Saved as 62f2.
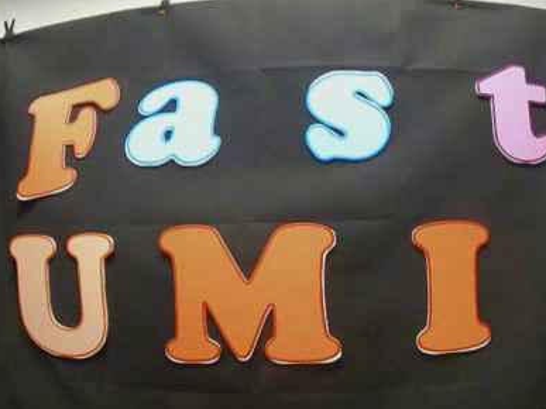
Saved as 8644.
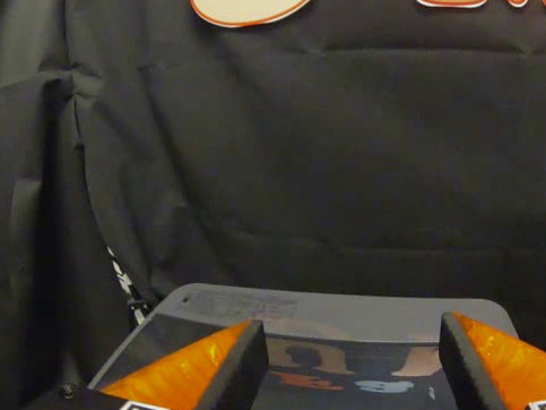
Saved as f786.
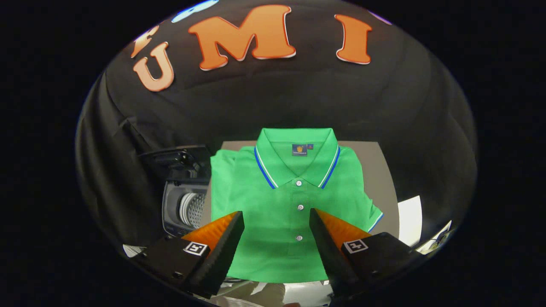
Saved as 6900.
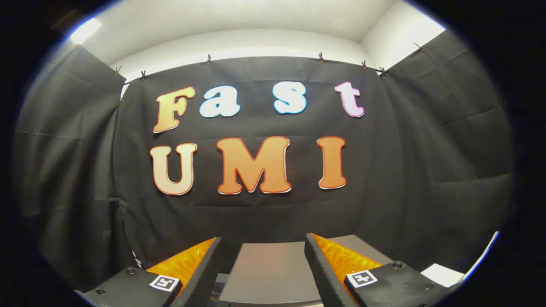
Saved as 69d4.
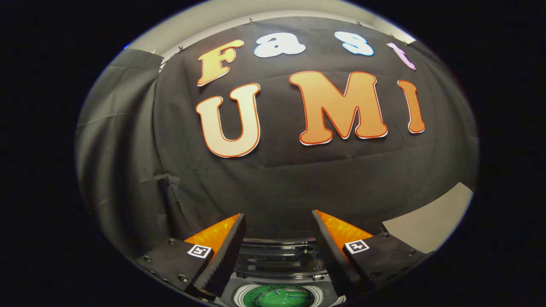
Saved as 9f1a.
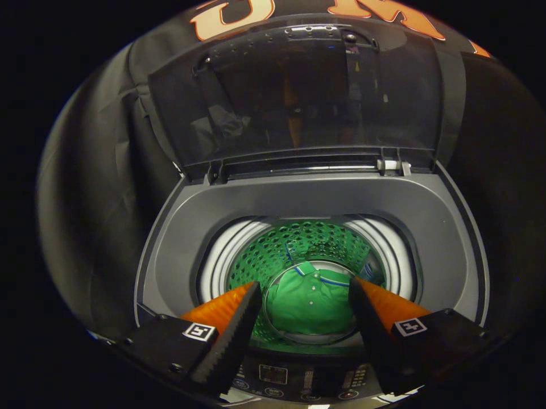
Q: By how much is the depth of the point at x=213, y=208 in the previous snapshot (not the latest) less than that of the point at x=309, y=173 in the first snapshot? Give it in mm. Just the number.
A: 443
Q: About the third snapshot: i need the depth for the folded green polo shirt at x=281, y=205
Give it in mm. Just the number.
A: 216
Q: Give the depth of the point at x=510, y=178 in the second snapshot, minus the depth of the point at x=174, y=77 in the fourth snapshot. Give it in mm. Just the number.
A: -528
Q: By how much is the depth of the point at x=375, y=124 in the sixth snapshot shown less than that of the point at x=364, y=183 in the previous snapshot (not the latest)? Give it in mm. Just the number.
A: 295
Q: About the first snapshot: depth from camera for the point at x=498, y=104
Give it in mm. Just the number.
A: 1111
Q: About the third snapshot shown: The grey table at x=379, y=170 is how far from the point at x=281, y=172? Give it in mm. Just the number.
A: 243
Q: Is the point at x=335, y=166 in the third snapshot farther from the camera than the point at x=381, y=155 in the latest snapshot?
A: yes
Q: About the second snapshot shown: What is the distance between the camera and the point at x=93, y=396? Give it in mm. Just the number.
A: 82
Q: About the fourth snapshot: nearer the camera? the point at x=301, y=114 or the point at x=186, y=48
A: point at x=301, y=114
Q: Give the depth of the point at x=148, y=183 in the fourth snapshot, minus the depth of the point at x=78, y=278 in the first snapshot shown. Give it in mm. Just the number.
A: -243
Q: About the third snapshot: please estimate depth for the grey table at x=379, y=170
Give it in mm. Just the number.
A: 271
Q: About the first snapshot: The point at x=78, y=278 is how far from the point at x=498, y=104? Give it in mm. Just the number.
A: 1204
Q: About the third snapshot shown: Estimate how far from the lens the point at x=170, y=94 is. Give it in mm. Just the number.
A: 505
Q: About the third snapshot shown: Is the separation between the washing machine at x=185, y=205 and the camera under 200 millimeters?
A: no
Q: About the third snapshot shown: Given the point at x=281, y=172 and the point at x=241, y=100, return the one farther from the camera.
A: point at x=241, y=100
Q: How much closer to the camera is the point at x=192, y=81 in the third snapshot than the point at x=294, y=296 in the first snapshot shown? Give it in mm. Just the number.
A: 534
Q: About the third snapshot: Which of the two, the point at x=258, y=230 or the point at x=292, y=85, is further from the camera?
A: point at x=292, y=85
